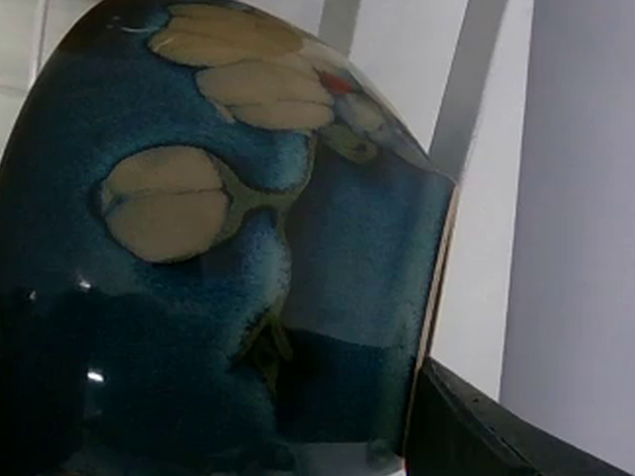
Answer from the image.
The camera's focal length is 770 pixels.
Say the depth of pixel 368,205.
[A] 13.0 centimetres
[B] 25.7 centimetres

A

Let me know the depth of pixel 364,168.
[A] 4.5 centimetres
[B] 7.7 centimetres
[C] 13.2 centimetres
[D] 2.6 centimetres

C

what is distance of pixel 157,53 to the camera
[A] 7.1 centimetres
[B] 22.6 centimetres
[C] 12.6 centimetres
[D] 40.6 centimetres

C

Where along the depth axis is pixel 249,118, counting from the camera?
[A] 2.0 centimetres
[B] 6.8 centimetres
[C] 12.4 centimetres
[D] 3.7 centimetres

C

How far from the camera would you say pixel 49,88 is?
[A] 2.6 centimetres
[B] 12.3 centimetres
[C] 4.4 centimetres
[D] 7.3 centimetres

B

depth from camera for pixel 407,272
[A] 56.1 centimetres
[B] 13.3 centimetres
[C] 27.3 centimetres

B

